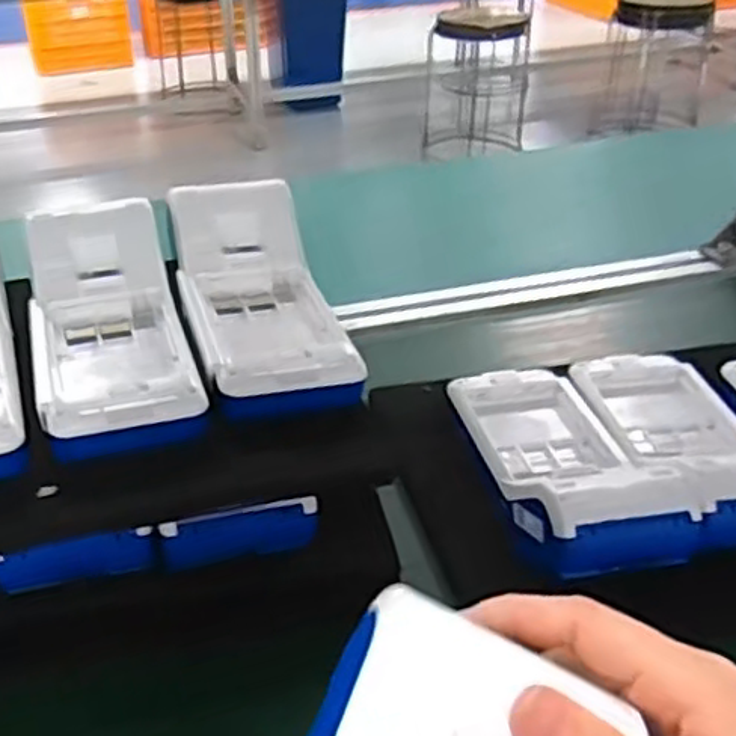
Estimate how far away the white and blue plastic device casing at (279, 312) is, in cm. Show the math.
Opposite edges: (219, 183), (300, 411)
Physical size ~ 13.6 cm
Size in the image = sqrt((300 - 219)**2 + (411 - 183)**2) = 242 px
Focal length ~ 890 px
Distance from the camera = focal length * physical size / size in the image = 890 * 13.6 / 242 = 50.0 cm
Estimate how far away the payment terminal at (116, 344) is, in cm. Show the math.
Opposite edges: (86, 205), (130, 450)
Physical size ~ 13.4 cm
Size in the image = sqrt((130 - 86)**2 + (450 - 205)**2) = 249 px
Distance from the camera = focal length * physical size / size in the image = 890 * 13.4 / 249 = 47.9 cm
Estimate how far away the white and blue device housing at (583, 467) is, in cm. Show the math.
Opposite edges: (448, 384), (696, 548)
Physical size ~ 17.8 cm
Size in the image = sqrt((696 - 448)**2 + (548 - 384)**2) = 297 px
Distance from the camera = focal length * physical size / size in the image = 890 * 17.8 / 297 = 53.3 cm
